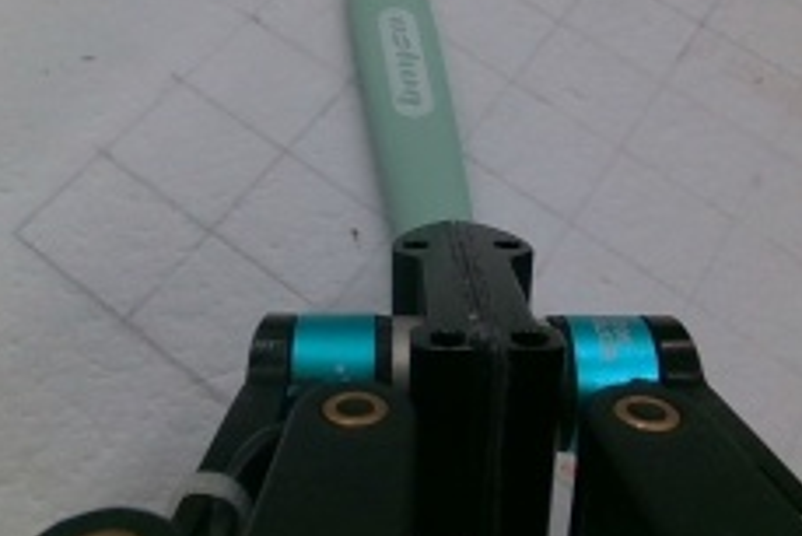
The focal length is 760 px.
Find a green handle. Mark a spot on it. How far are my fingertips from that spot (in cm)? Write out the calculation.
Where the fingertips would meet: pixel (447, 300), depth ≈ 11.4 cm
Green handle: pixel (393, 33), depth ≈ 14.0 cm
Ahead = object depth - fingertip depth = 14.0 - 11.4 = 2.6 cm
Right of the fingertips ≈ -0.7 cm
Down from the fingertips ≈ -4.7 cm
Total distance = √(ahead² + right² + down²) = √(2.6² + (-0.7)² + (-4.7)²) = 5.4 cm
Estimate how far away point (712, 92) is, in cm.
14.9
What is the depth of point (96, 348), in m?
0.114
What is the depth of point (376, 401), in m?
0.064
